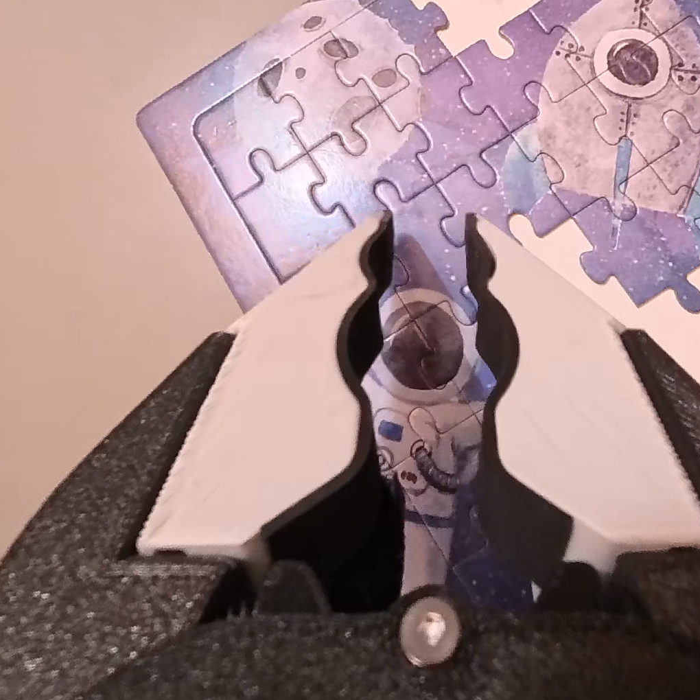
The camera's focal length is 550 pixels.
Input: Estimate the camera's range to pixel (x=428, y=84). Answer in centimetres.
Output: 16.0 centimetres
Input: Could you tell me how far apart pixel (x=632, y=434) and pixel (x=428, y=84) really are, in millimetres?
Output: 129 millimetres
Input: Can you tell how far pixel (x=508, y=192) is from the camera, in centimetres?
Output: 15.3 centimetres
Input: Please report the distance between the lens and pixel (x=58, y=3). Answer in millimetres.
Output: 195 millimetres
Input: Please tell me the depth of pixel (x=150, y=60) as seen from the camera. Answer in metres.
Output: 0.185 metres
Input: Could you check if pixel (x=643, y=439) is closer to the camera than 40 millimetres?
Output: No
